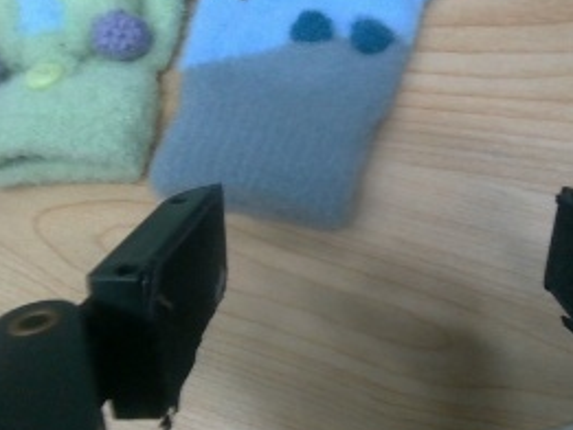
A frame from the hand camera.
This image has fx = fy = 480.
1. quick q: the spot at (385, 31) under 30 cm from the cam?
yes
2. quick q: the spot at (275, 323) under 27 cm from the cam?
yes
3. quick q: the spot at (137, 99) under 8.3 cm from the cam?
no
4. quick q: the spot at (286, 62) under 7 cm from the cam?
no
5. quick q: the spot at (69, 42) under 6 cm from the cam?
no
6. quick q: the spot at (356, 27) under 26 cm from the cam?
yes
